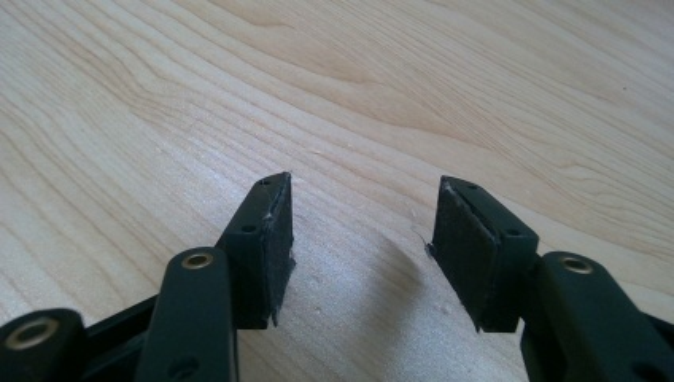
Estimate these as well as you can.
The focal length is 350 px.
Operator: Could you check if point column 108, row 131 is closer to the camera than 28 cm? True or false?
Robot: True.
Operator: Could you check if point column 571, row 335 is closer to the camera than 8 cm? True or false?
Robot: True.
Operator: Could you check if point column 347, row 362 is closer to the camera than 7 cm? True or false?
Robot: False.
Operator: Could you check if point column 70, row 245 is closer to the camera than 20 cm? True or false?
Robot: True.
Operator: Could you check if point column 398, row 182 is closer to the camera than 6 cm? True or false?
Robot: False.
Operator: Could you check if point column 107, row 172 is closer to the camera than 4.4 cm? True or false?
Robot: False.
